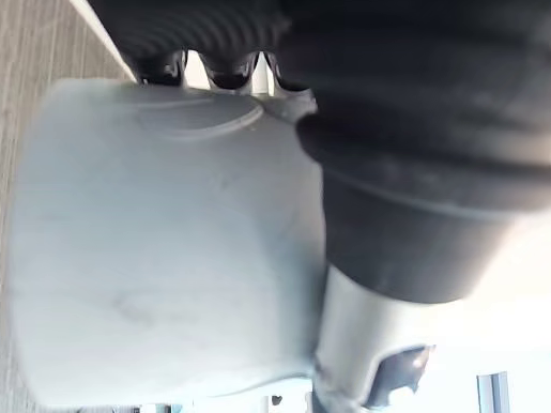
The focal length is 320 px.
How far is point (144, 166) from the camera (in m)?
0.083
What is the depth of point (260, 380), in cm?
8.7
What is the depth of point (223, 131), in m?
0.087
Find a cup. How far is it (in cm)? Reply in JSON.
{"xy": [157, 277], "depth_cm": 7.7}
